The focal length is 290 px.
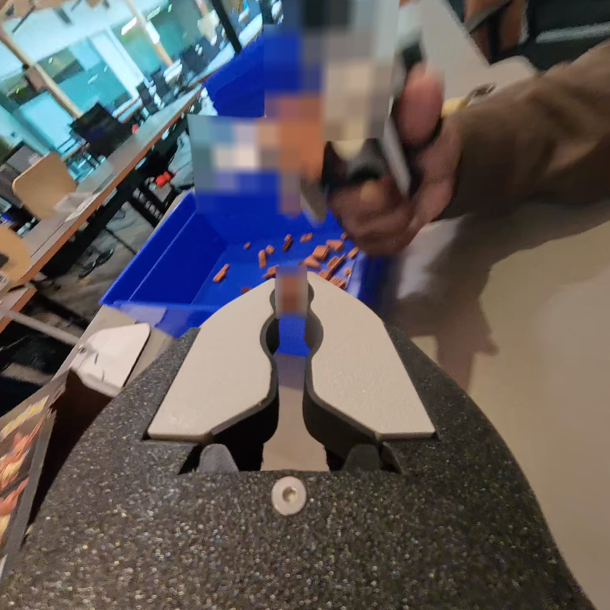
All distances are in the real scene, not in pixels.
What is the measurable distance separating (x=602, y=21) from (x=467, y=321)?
1485 millimetres

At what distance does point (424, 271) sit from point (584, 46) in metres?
1.331

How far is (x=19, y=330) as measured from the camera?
4.412ft

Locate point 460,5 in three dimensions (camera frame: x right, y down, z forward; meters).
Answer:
(0.797, -1.541, 1.493)

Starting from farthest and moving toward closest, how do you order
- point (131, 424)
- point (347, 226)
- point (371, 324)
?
point (347, 226) > point (371, 324) > point (131, 424)

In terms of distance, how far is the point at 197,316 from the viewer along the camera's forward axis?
258mm

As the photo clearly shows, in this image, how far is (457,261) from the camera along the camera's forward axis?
0.285 m

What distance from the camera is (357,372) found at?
7.9 cm

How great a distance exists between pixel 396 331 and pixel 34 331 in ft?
6.262

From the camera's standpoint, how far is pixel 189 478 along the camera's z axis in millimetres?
51

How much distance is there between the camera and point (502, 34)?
1198 mm

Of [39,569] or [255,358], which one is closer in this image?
[39,569]

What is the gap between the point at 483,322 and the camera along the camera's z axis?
0.242m

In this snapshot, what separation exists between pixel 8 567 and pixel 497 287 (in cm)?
41.7

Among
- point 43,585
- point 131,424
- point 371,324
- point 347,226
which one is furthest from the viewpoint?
point 347,226

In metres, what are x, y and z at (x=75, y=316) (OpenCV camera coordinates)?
(-1.423, 0.070, 1.708)

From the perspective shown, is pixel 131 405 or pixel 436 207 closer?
pixel 131 405

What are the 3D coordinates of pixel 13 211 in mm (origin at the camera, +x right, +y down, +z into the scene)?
(-2878, -921, 2681)

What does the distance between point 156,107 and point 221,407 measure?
6242mm

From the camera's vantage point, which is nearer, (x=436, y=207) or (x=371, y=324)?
(x=371, y=324)

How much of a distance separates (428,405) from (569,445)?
177 millimetres

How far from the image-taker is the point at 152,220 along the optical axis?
232.7 cm

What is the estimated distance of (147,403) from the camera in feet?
0.225
